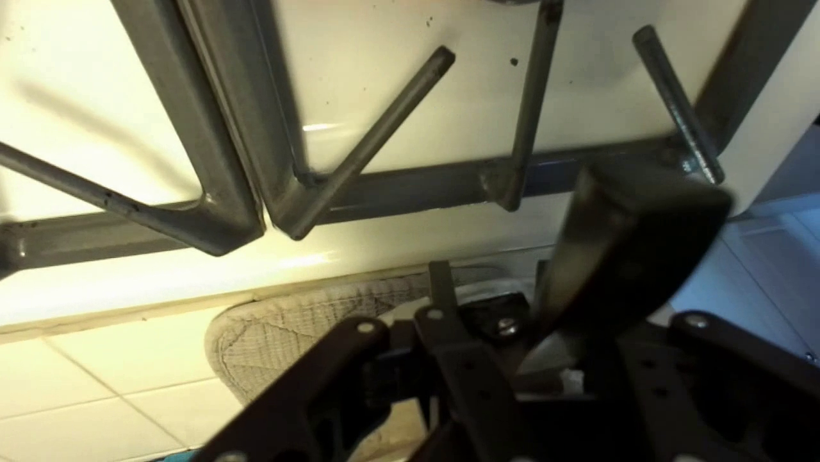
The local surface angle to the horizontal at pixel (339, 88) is 2°.
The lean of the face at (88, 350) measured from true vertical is 90°.
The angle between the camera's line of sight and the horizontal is 41°.
